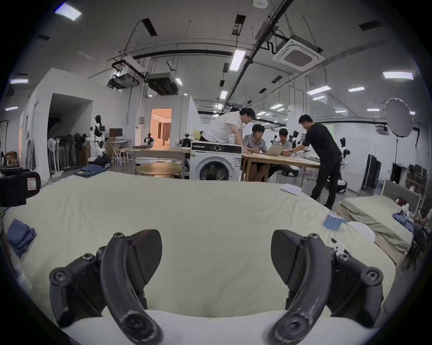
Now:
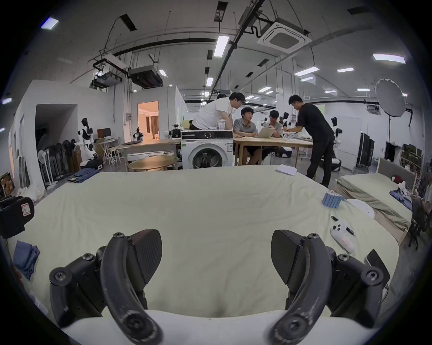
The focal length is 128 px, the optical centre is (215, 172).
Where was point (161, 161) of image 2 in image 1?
[169, 168]
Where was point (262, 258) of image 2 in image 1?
[258, 272]
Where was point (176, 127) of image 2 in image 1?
[187, 136]
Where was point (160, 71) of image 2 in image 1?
[176, 79]
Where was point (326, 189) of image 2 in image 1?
[328, 211]
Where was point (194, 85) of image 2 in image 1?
[209, 96]
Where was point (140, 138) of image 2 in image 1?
[150, 143]
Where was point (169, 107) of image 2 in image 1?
[182, 116]
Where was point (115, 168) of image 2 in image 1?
[123, 169]
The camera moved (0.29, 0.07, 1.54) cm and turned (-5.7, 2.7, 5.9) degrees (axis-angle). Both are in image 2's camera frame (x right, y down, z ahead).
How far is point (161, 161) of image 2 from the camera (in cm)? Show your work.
Match in image 1: (169, 168)
Lens distortion: small
Corrected for the turn = (169, 168) rotated by (5.7, -2.7, -5.9) degrees = (161, 160)
Disparity in y = 160 - 161 = -1 px, too small to triangulate
Depth by eye ~ 170.9 cm
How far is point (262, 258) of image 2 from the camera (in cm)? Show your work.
Match in image 1: (258, 272)
Lens distortion: too large to triangulate
Depth by eye ~ 25.7 cm
